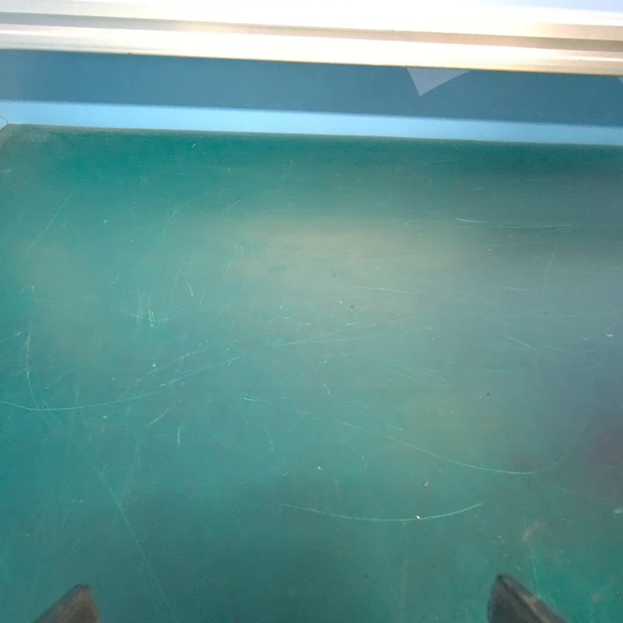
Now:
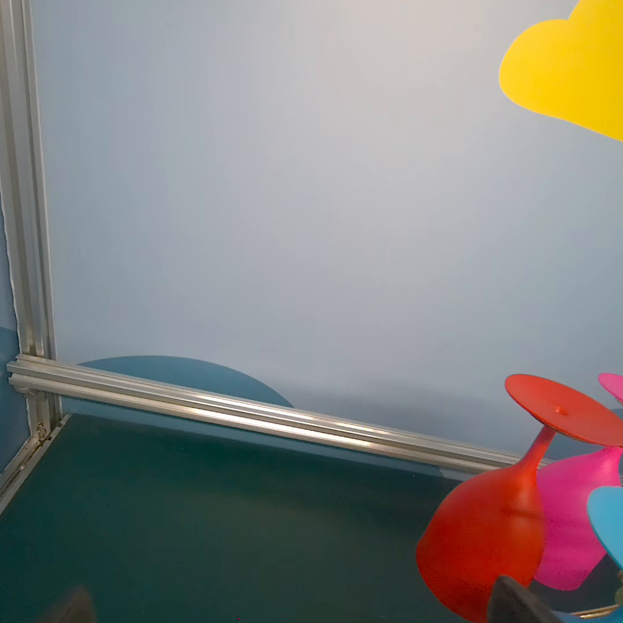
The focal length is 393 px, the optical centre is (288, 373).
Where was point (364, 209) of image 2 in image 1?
out of view
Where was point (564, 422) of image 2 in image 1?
out of view
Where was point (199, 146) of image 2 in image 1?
out of view
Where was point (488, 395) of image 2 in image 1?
out of view
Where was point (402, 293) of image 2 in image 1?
out of view
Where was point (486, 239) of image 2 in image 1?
out of view
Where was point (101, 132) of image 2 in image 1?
out of view
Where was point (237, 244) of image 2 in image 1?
out of view
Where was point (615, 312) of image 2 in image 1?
out of view
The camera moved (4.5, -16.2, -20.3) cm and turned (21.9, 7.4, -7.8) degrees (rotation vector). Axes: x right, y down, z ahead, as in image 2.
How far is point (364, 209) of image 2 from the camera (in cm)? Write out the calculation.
In image 1: out of view, so can't triangulate
Depth ≈ 45.8 cm
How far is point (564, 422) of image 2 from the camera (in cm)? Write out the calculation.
In image 1: out of view, so can't triangulate
Depth ≈ 24.0 cm
